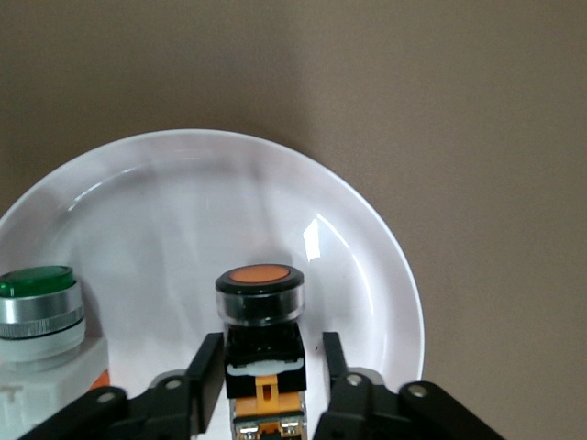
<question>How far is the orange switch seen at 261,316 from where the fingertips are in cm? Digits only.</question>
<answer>4.8</answer>
